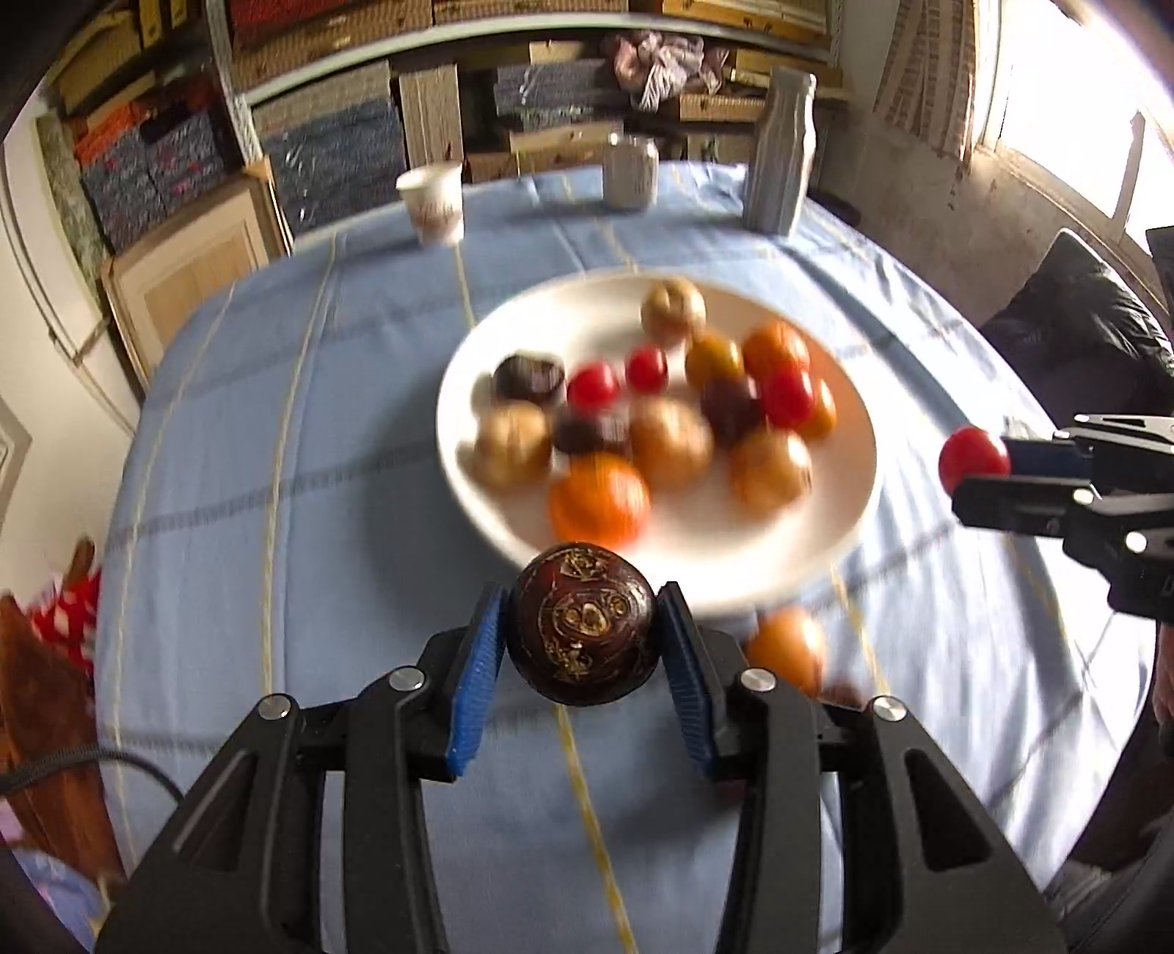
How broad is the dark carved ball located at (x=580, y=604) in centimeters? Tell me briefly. 3.5 centimetres, roughly.
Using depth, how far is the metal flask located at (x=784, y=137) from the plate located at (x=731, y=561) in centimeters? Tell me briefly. Straight line: 45.5 centimetres.
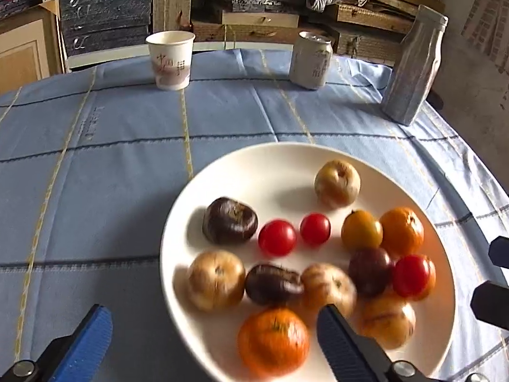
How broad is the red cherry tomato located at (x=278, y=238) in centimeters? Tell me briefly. 3.0 centimetres, roughly.
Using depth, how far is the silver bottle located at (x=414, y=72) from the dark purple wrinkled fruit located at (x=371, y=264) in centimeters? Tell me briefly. Straight line: 36.2 centimetres.
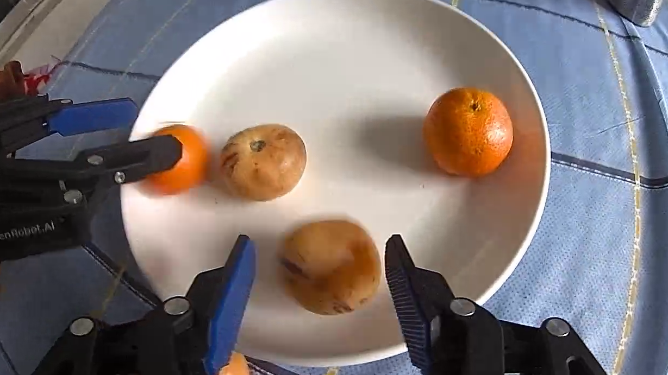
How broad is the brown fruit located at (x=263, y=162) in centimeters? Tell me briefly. 4.6 centimetres, roughly.
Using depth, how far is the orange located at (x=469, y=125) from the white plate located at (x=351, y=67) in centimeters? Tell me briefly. Straight line: 11.1 centimetres.
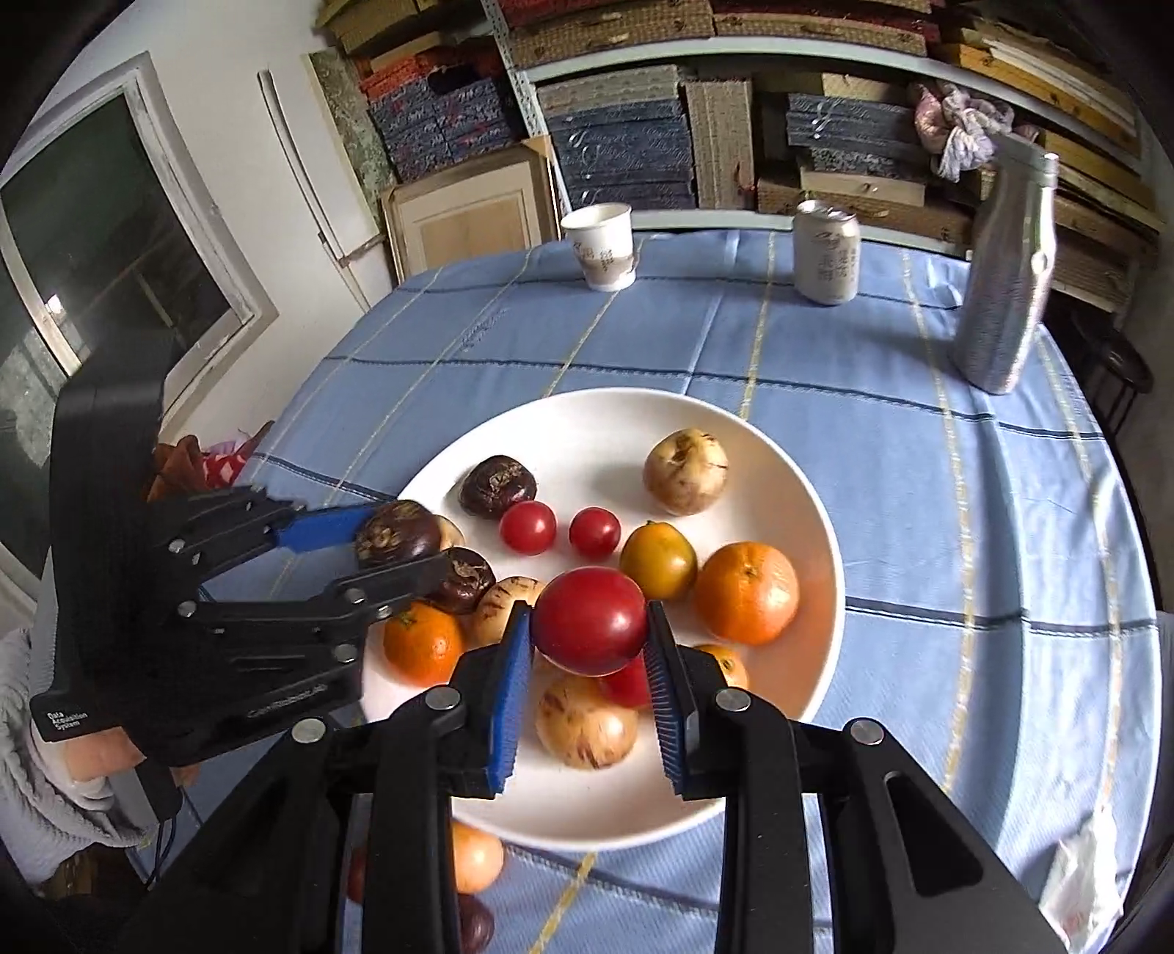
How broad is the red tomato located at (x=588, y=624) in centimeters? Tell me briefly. 3.0 centimetres, roughly.
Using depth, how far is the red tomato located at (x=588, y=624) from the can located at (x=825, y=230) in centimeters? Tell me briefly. Straight line: 37.9 centimetres.
